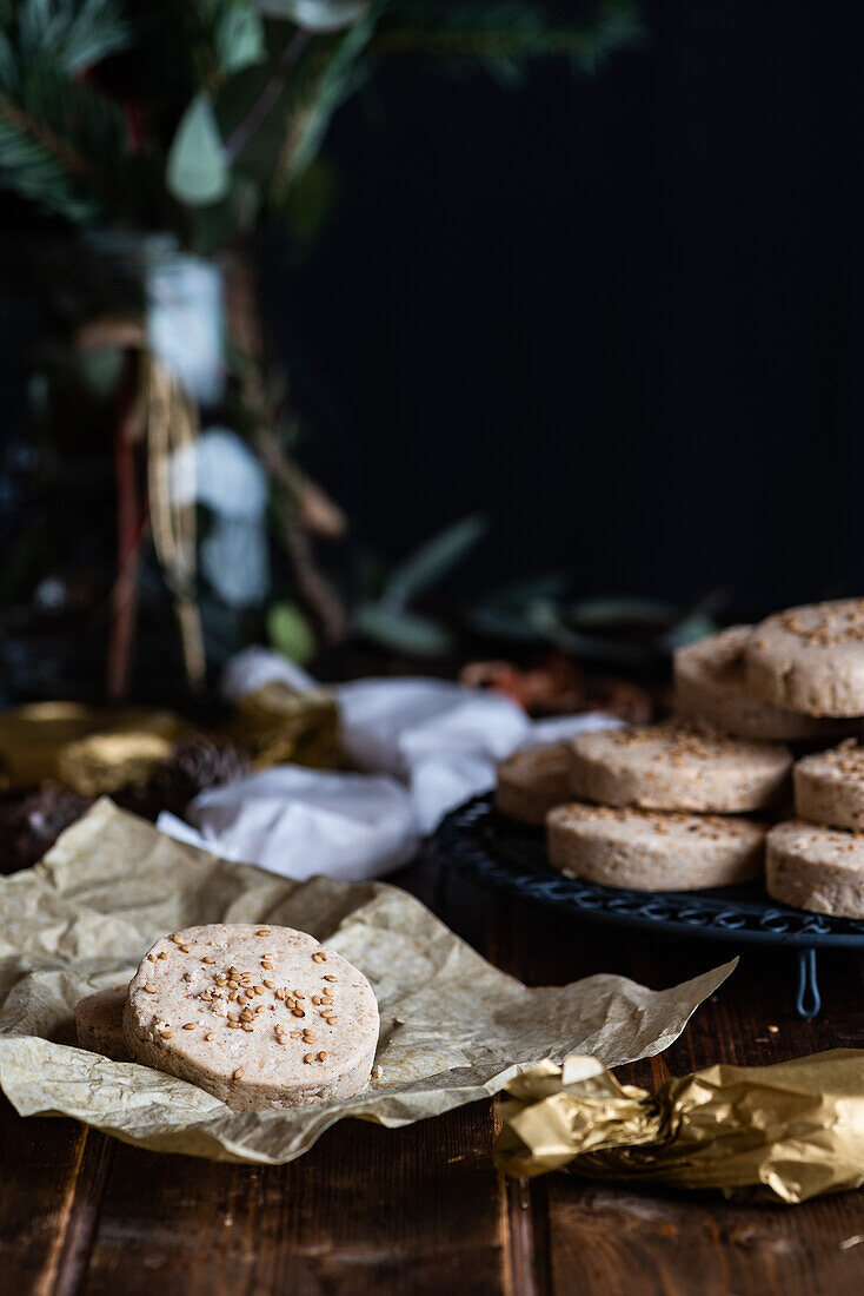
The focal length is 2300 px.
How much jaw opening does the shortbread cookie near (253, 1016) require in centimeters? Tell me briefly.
My estimate is 7.2 centimetres.
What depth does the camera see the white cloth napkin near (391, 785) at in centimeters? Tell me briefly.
87.2 centimetres.
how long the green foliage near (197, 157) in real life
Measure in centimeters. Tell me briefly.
Best guess, 4.6 centimetres.
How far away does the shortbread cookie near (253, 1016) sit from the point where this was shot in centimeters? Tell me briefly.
65.7 centimetres from the camera.
